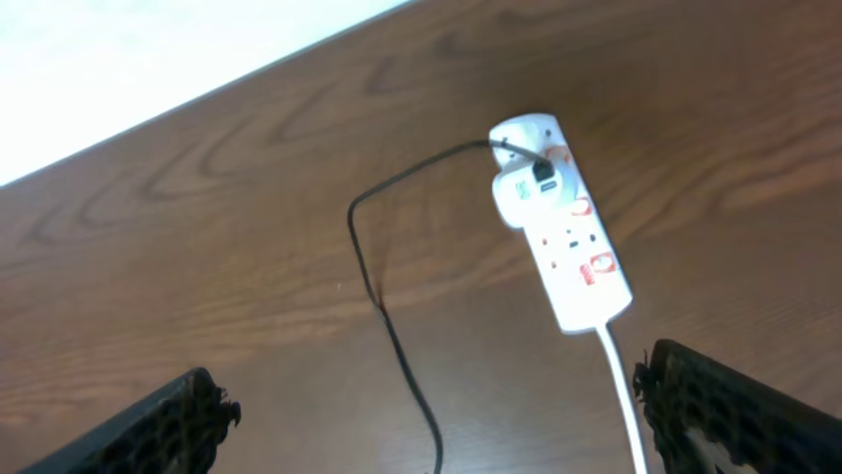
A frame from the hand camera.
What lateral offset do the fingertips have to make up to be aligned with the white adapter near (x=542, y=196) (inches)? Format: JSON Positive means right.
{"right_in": 4.2}
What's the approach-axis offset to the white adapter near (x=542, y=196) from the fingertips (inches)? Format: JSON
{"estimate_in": 10.8}
